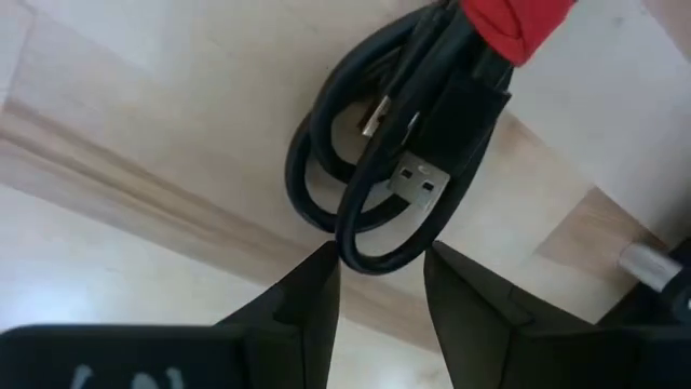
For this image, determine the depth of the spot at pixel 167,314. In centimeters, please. 12.4 centimeters
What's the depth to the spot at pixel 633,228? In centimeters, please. 13.5 centimeters
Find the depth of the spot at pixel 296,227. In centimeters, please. 11.5 centimeters
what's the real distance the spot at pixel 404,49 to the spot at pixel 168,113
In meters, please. 0.064 meters
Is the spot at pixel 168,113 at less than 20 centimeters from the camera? Yep
